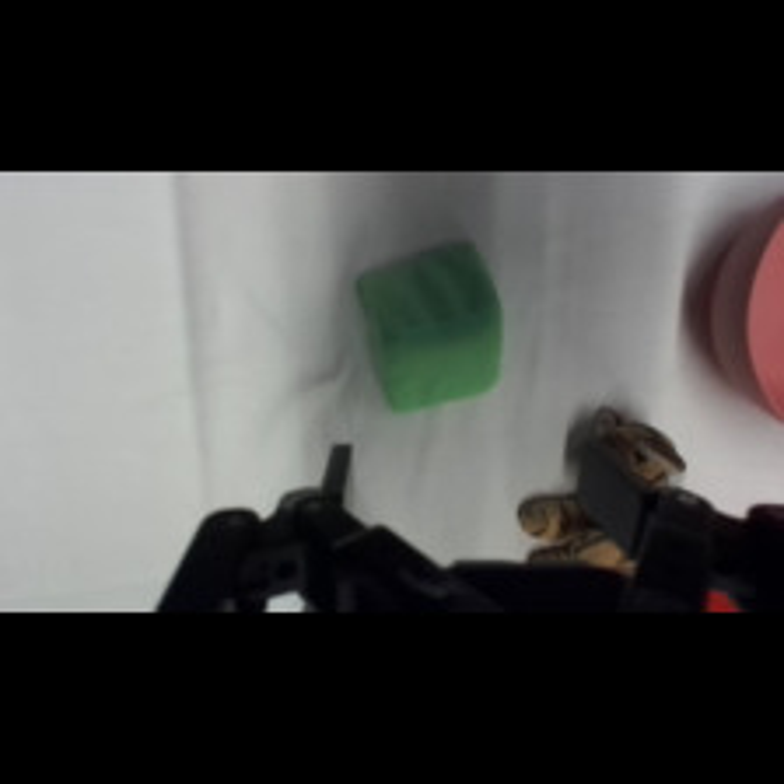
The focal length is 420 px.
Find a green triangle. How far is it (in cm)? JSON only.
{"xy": [428, 327], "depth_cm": 25.1}
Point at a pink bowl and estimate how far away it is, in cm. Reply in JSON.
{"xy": [750, 306], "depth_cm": 24.0}
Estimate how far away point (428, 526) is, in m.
0.321
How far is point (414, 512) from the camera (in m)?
0.319
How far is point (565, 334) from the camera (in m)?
0.297
